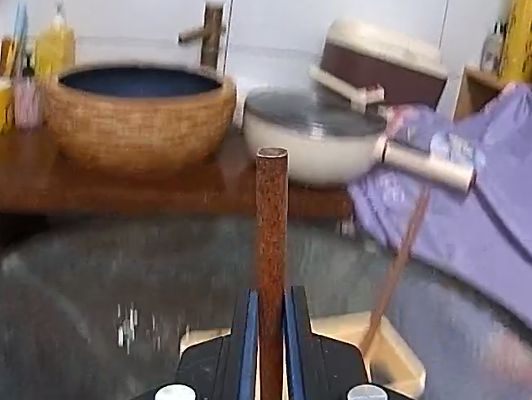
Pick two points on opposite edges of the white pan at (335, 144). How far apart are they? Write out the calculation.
True size ≈ 43.3 cm
Opposite edges: (243, 125), (472, 175)
Size in pixels = √((472 - 243)² + (175 - 125)²) = 234 px
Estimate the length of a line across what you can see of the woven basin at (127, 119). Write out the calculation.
True size ≈ 35.2 cm
Opposite edges: (45, 115), (231, 123)
Size in pixels = √((231 - 45)² + (123 - 115)²) = 186 px
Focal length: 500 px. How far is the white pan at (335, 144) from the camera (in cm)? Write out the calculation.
Distance from the camera = focal length · true size / size in pixels = 500 · 43.3 / 234 = 92.5 cm
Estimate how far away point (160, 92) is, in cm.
108.0
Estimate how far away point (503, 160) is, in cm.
100.2
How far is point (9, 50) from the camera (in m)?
1.039
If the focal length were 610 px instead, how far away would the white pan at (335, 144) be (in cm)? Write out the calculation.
Distance from the camera = focal length · true size / size in pixels = 610 · 43.3 / 234 = 112.9 cm
